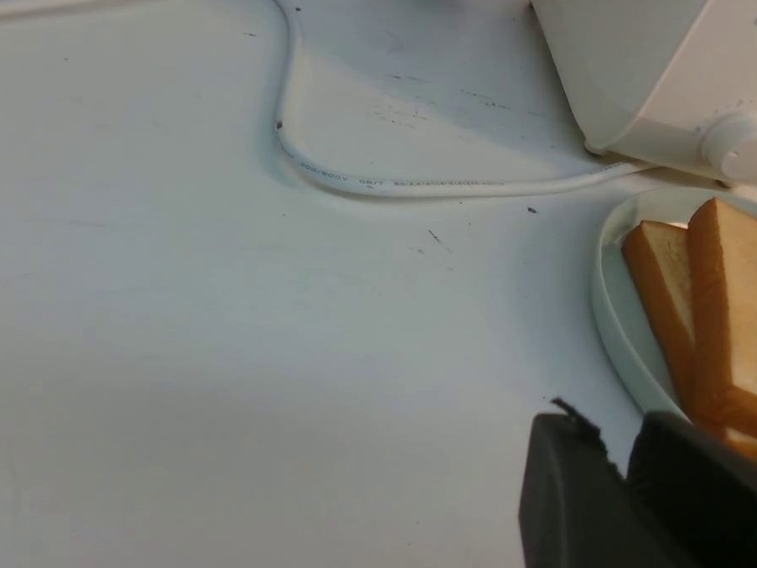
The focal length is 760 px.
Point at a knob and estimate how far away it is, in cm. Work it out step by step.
Position in the image: (741, 145)
Edge pixels: (740, 112), (740, 180)
Apparent size = 180 - 112 = 68 px
Physical size ≈ 3.2 cm
Depth = focal length · physical size / apparent size = 760 · 3.2 / 68 = 35.8 cm
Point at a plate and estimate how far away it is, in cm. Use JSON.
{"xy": [666, 204], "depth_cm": 34.5}
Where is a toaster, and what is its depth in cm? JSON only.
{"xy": [700, 46], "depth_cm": 33.3}
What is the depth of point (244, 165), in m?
0.304
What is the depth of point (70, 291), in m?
0.232
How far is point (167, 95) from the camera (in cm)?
32.0
